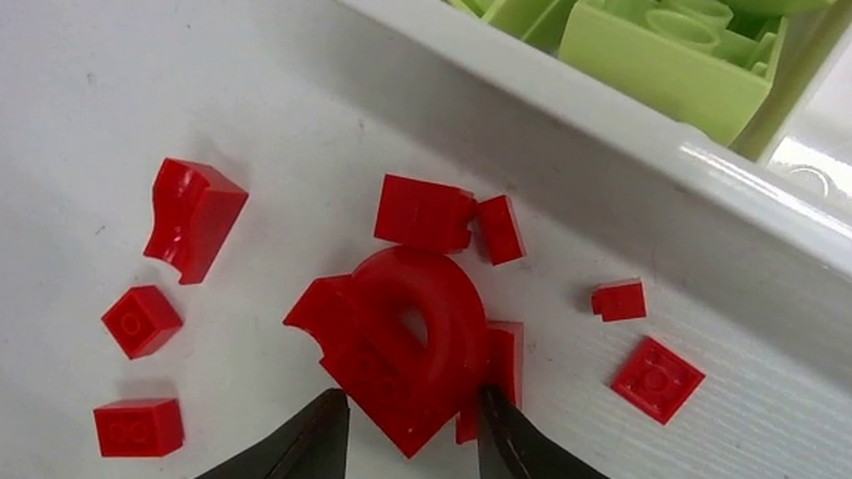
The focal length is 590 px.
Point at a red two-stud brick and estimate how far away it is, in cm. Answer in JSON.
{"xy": [141, 320], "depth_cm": 17.0}
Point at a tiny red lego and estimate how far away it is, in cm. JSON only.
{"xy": [657, 382], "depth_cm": 14.2}
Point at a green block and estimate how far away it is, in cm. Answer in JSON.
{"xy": [651, 37], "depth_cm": 8.5}
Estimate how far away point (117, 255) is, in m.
0.182
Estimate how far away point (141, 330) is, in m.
0.171
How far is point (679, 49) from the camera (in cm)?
8.5
